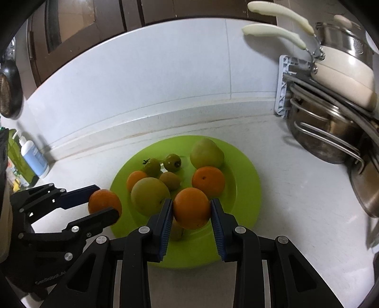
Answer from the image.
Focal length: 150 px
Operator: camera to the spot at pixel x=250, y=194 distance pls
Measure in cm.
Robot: 17.2
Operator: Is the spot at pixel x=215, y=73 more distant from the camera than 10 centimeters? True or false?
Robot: true
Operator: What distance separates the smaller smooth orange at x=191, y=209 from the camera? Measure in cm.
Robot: 10.6
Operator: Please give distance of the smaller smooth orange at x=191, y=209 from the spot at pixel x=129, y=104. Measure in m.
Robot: 0.293
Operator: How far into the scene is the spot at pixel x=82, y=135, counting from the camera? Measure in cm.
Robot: 31.6
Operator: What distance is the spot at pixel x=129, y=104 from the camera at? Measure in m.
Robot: 0.297
